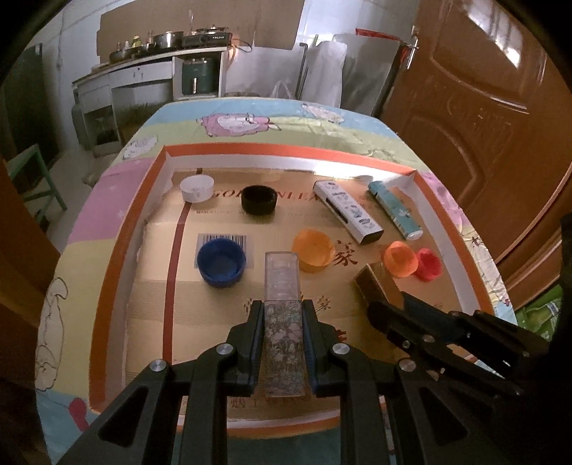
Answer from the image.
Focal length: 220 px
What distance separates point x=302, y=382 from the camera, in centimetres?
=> 9.1
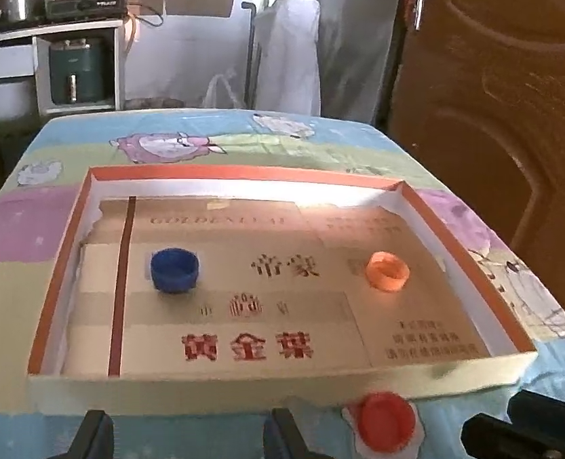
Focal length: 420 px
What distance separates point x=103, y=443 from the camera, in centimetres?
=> 8.7
